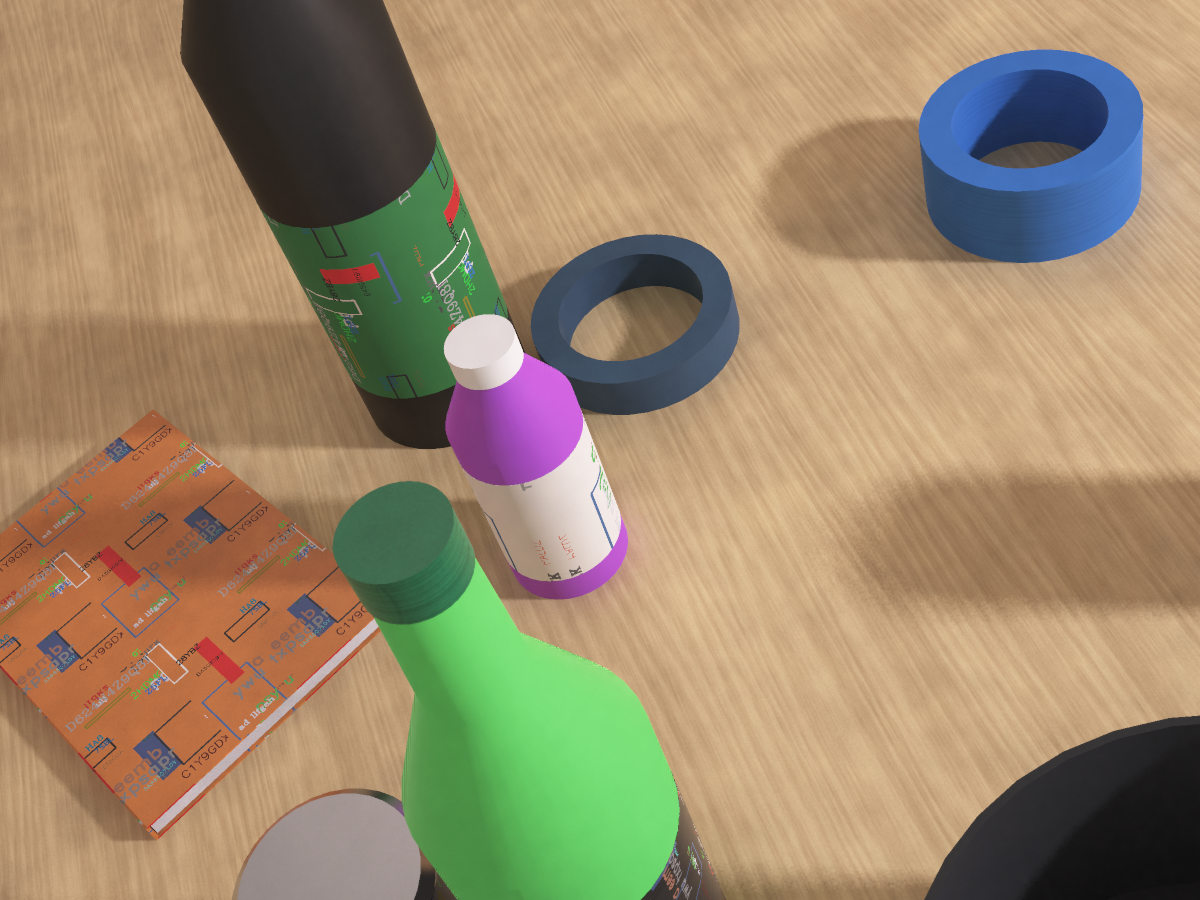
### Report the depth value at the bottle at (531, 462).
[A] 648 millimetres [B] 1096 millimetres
[A] 648 millimetres

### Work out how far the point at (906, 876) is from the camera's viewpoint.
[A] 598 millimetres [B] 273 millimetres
[A] 598 millimetres

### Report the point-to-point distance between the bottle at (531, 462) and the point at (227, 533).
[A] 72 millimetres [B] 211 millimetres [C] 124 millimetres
[B] 211 millimetres

